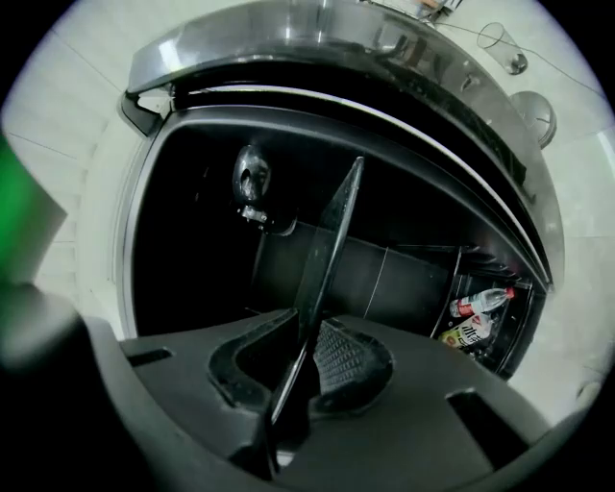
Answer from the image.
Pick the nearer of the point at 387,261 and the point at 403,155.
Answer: The point at 403,155, I think.
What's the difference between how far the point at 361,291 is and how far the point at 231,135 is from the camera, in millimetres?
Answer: 272 mm farther.
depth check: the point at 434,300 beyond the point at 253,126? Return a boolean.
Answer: true
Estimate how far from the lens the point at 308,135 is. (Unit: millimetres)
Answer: Roughly 76 mm.
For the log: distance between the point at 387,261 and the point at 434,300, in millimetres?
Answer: Close to 237 mm.
